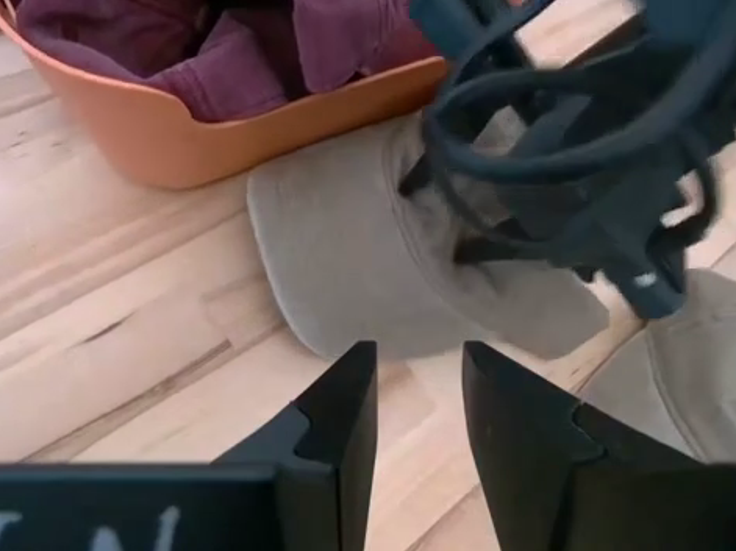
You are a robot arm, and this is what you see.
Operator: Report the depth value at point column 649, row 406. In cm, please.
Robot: 29.3
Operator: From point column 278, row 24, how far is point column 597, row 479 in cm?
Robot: 24.2
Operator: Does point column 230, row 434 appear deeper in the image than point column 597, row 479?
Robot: yep
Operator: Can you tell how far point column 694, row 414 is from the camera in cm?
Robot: 27.7
